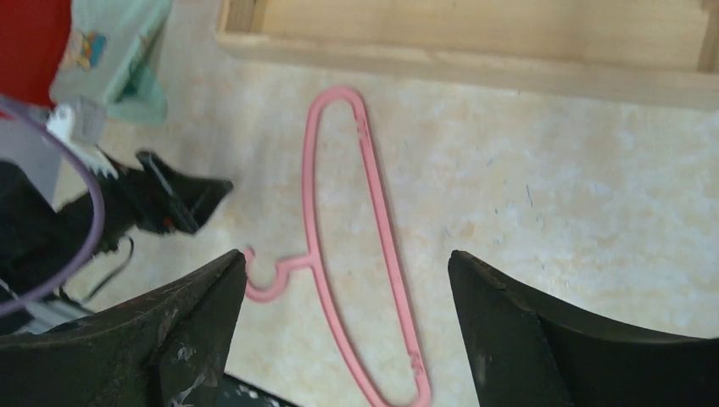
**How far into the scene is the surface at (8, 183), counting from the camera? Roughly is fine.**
276 mm

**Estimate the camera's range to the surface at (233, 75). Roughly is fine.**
524 mm

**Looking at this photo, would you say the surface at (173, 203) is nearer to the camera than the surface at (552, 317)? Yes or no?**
No

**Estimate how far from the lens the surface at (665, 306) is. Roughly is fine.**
365 mm

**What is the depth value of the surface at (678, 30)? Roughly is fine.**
368 mm

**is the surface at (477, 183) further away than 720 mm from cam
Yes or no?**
No

